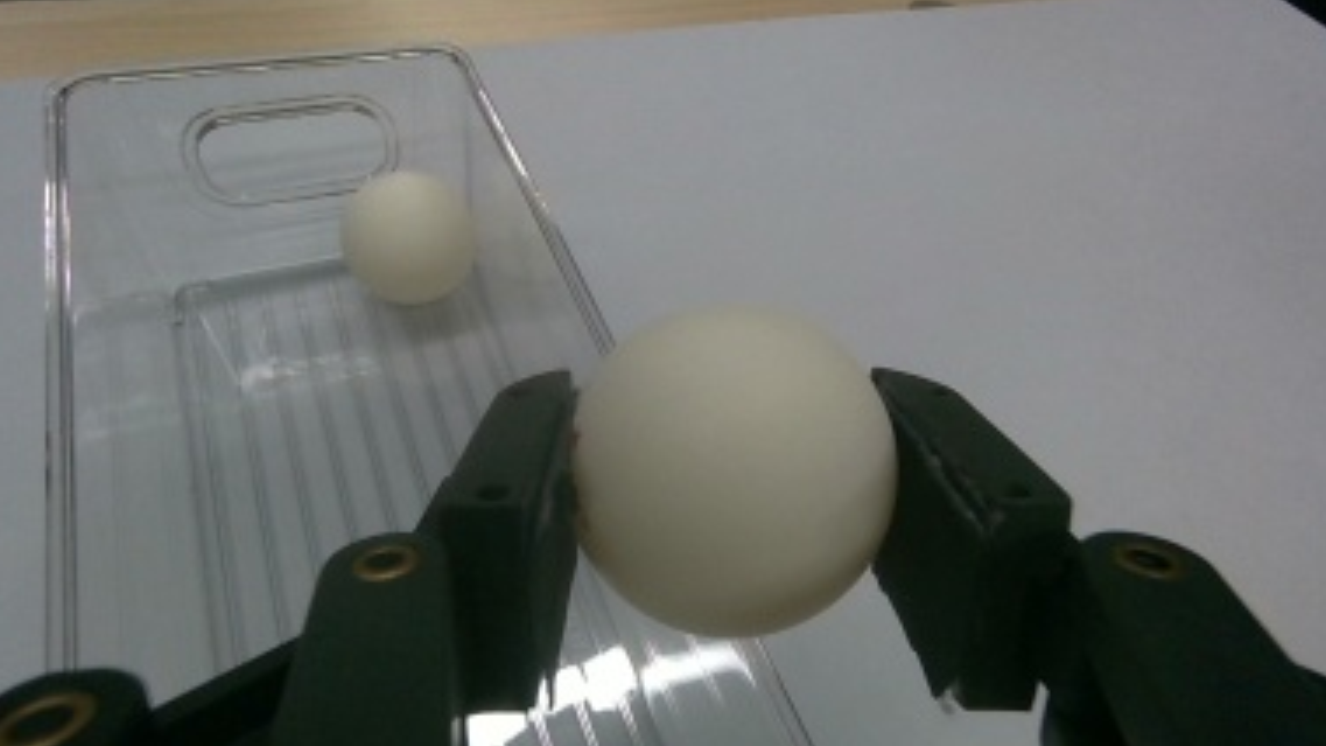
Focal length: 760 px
I want to know how far the tray @ (x=267, y=401) is from the camera. about 22 cm
Hey, which is nearer the camera, the egg @ (x=732, y=460) or the white ball @ (x=407, y=236)? the egg
What gripper opening do I need for the white ball @ (x=407, y=236)? about 4 cm
